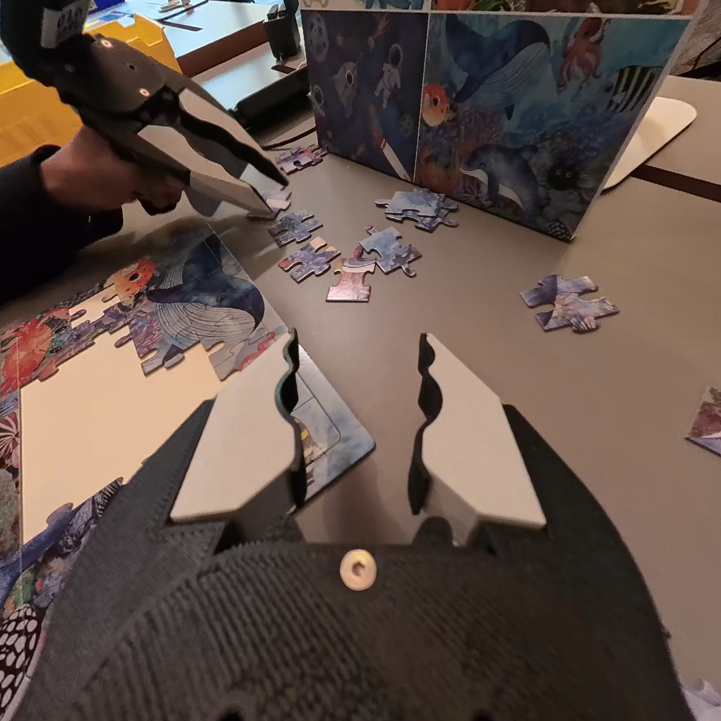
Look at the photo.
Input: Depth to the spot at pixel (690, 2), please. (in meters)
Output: 0.133 m
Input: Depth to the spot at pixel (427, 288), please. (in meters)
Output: 0.227 m
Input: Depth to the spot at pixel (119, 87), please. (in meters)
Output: 0.221 m
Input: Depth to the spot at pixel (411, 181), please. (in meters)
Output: 0.295 m
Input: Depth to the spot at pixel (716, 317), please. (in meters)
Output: 0.176 m
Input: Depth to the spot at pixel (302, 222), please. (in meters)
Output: 0.296 m
